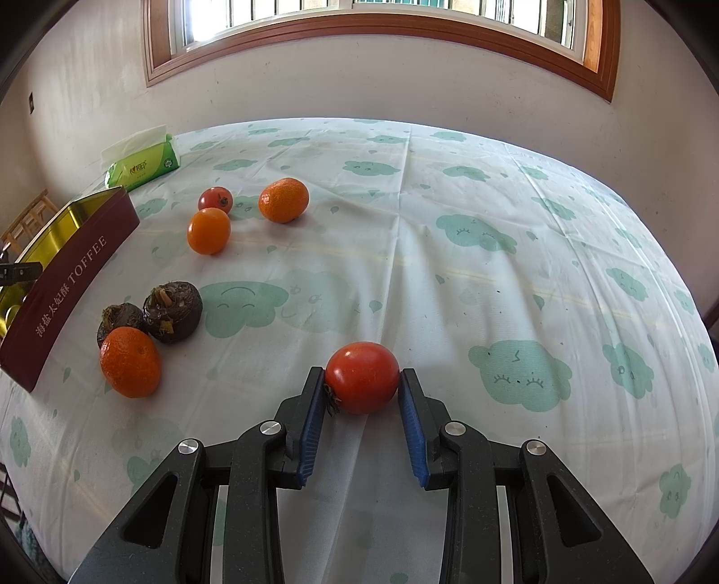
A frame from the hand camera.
Point (566, 280) is at a depth of 0.18 m.
Depth-wise, of the red tomato at (362, 376) and the cloud-print tablecloth at (450, 252), the nearer is the red tomato.
In the real scene, the red tomato at (362, 376) and the small tomato at (216, 199) are separated by 0.20 m, point to point.
From the viewpoint of this photo, the small tomato at (216, 199) is 0.21 m away.
In camera coordinates, point (357, 372) has a depth of 0.11 m.
In this image, the depth of point (536, 274) is roughly 0.18 m.
